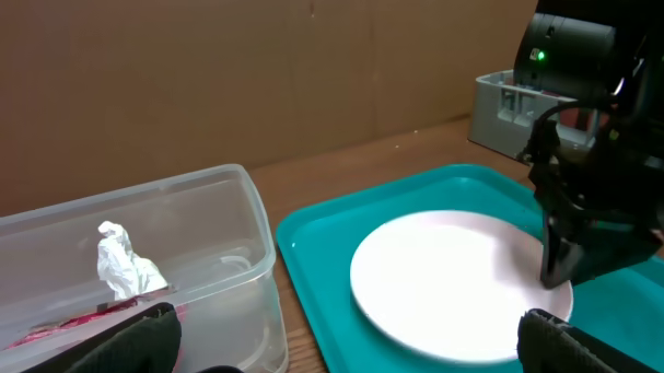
State the lateral offset of the teal plastic tray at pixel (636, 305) with respect to the gripper tips.
Maybe 235 mm to the right.
Approach-axis distance from fingertips to the round white plate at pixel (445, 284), please.
About 186 mm.
How far back from the lens is the teal plastic tray?
The depth is 289 mm.
How far must I translate sideways so my jaws align with the round white plate?
Probably 87 mm to the right.
